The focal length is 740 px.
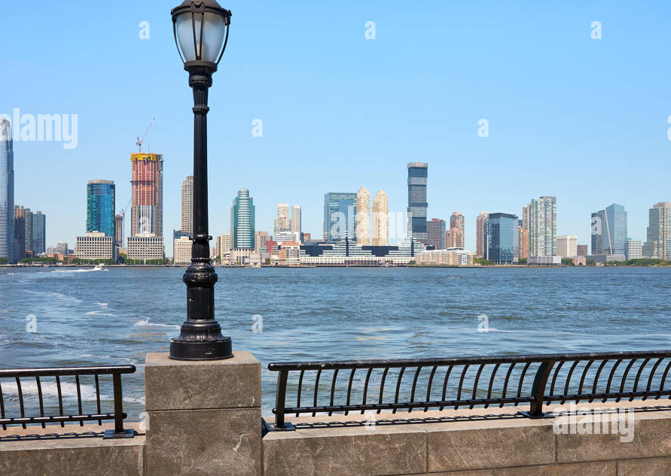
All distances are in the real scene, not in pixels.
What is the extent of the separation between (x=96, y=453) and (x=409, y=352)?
3031 centimetres

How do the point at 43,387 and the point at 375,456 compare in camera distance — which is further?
the point at 43,387

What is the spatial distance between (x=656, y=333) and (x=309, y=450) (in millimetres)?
44497

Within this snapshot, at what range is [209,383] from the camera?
6.28m

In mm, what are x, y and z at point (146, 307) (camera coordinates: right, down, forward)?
(-17784, 6640, 70399)

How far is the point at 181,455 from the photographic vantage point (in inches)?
248

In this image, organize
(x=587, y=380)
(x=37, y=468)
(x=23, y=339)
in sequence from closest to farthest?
(x=37, y=468)
(x=587, y=380)
(x=23, y=339)

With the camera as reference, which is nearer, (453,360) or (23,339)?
(453,360)

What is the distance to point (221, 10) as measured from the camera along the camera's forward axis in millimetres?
6870

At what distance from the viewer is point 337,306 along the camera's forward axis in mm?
75395

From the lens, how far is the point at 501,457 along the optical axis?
676cm

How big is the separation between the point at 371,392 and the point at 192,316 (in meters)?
16.0

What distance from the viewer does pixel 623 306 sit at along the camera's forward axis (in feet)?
242

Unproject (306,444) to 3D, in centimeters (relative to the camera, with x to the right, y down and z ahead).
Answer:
(-26, 183, 650)

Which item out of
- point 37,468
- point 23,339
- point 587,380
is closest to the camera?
point 37,468

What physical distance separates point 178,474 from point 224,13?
13.6 ft

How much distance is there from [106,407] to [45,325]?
3013 centimetres

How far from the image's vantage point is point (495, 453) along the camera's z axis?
6757 millimetres

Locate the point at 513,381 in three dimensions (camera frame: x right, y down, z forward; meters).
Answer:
(6.17, 4.98, 25.11)

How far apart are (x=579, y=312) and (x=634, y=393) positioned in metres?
61.0

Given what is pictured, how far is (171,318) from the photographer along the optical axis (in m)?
56.8

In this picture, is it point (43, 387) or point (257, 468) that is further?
point (43, 387)

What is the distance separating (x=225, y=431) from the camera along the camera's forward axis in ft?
20.7
